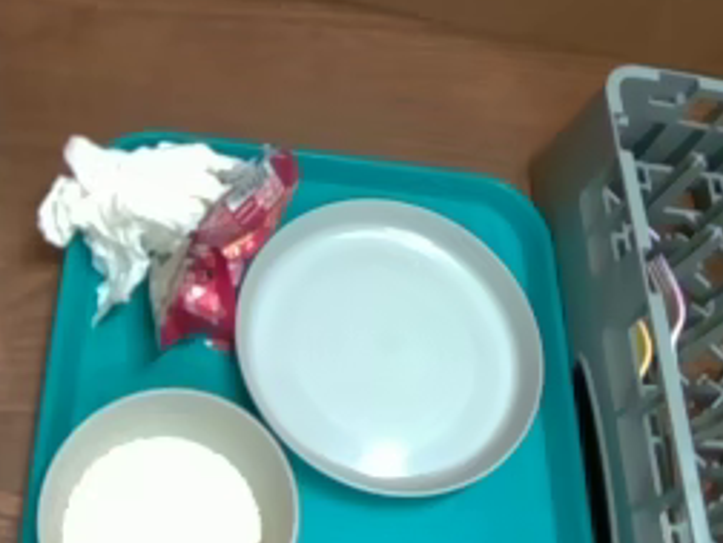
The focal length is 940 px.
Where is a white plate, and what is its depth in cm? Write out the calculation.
Pixel: (388, 331)
Endpoints: (276, 234), (501, 460)
Apparent size = √((501 − 276)² + (460 − 234)²) = 319 px
Actual size ≈ 18.6 cm
Depth = focal length × actual size / apparent size = 940 × 18.6 / 319 = 54.8 cm
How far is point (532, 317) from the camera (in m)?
0.581
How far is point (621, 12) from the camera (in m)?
0.704
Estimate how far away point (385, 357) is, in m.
0.557
